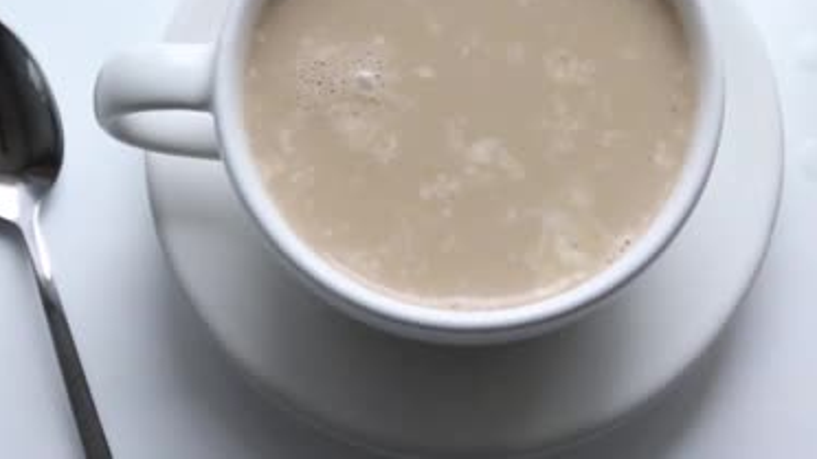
**Question:** gripper aperture needed for the cup handle at column 161, row 99? Use m. Digits only.
**Answer:** 0.025

**Question:** Please determine how far apart the cup handle at column 161, row 99 and the white ceramic cup at column 222, row 86 are. Use m. Digits only.
**Answer:** 0.013

